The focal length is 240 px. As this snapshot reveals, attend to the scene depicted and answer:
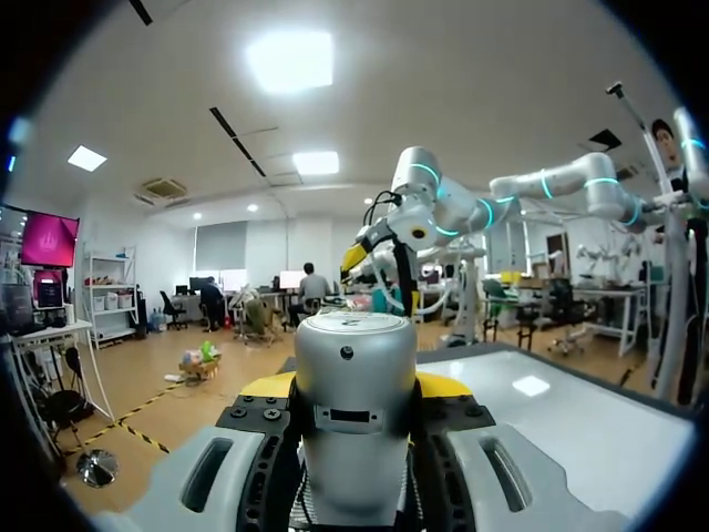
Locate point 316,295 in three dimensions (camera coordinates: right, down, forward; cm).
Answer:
(-70.7, 33.9, 372.2)

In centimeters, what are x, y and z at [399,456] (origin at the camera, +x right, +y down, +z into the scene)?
(1.7, 7.8, 7.7)

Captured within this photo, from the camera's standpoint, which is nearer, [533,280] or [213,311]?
[533,280]

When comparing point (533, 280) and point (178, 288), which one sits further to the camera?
point (178, 288)

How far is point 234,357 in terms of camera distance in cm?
265.3

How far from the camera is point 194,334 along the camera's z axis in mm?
3559

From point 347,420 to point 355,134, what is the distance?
2873mm

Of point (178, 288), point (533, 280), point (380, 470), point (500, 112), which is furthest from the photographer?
point (178, 288)

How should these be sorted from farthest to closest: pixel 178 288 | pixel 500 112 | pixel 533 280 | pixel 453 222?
pixel 178 288 → pixel 533 280 → pixel 500 112 → pixel 453 222

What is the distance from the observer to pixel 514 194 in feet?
2.108

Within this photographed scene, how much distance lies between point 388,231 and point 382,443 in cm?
35.5

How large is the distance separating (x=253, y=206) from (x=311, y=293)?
2.223 m

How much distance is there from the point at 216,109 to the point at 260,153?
1.076 meters

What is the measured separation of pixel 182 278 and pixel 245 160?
3.534 metres

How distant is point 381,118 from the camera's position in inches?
82.09

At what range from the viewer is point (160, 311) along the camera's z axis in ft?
11.871

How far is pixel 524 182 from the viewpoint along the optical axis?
597 mm

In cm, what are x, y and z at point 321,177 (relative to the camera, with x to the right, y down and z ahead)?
(-63.1, -158.3, 359.2)

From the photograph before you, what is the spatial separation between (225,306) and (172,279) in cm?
149.8

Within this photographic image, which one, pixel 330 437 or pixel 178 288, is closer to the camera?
pixel 330 437

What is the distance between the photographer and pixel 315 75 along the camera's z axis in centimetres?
134.5

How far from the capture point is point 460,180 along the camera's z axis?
11.830 feet

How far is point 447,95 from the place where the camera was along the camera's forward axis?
162.7cm
